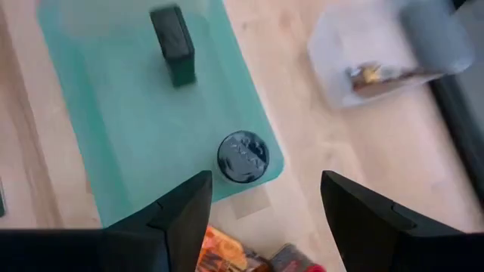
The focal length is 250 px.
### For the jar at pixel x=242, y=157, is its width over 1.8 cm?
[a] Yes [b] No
a

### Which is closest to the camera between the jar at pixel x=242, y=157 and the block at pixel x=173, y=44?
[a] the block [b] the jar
b

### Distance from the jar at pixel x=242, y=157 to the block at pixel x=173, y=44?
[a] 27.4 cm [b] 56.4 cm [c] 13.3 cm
c

